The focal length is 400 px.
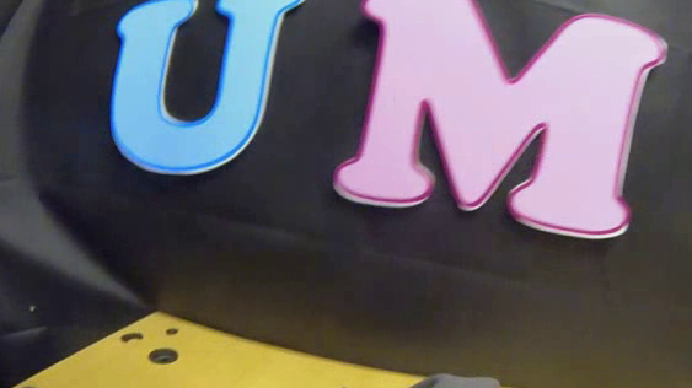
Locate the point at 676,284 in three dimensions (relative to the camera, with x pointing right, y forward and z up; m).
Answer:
(0.443, 0.384, -0.127)

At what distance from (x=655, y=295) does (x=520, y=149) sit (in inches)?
12.13

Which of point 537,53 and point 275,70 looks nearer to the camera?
point 537,53

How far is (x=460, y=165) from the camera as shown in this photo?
1.429 feet

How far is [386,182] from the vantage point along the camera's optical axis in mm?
468

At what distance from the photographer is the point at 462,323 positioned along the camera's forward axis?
1.646 ft

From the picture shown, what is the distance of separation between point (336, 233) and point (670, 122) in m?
0.450

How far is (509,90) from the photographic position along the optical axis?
400 mm

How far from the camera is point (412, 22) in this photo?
16.49 inches

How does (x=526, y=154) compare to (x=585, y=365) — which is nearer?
(x=526, y=154)

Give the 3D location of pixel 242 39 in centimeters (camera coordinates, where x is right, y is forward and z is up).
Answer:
(-14.7, 47.7, 23.0)

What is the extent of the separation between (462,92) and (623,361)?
51.3cm

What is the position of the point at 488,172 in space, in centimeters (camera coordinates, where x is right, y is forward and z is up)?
(15.9, 42.7, 3.0)

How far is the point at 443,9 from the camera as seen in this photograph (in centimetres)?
40.6

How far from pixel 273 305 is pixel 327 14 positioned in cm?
47.0

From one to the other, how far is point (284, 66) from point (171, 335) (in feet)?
1.796

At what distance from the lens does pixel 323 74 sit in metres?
0.462

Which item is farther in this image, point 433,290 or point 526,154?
point 433,290

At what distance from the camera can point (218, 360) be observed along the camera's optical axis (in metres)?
0.582

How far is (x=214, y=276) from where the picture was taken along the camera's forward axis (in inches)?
23.60

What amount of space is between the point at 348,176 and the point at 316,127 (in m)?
0.079
